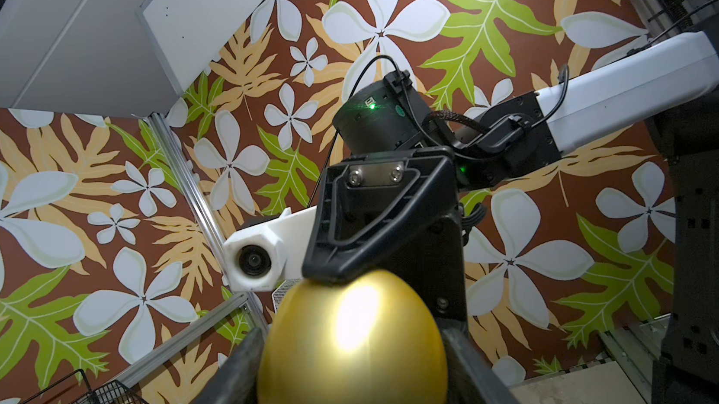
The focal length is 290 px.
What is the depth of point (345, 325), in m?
0.08
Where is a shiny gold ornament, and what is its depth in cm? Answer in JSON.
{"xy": [354, 369], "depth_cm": 7.7}
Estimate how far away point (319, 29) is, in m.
0.65
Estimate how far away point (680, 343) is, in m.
0.28
